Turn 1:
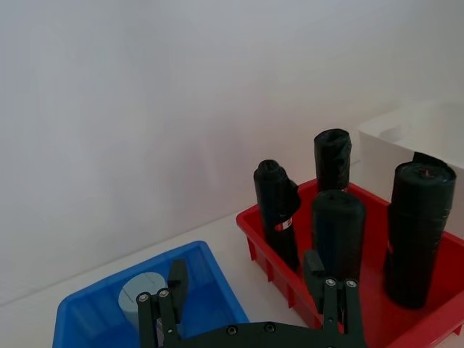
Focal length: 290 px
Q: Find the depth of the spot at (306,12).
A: 0.440 m
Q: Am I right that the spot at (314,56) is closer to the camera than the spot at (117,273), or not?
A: No
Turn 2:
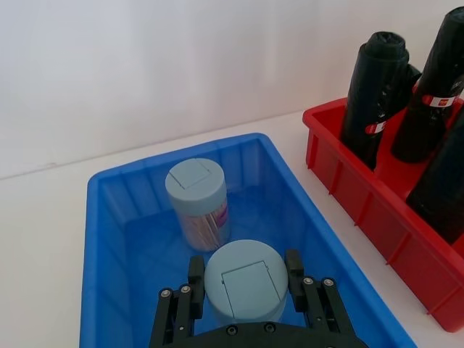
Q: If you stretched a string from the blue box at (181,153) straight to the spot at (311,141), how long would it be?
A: 0.148 m
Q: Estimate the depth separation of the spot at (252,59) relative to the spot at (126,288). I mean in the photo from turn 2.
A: 0.126 m
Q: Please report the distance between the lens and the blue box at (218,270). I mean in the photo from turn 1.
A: 0.319 m
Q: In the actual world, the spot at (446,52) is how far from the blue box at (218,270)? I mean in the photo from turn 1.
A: 0.648 m
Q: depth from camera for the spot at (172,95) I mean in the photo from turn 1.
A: 0.403 m
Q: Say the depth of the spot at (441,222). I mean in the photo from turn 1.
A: 0.251 m
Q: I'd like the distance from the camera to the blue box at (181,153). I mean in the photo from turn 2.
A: 0.276 m
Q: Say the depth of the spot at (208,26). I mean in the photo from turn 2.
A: 0.323 m
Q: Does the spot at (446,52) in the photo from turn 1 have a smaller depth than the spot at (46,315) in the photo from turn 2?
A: No
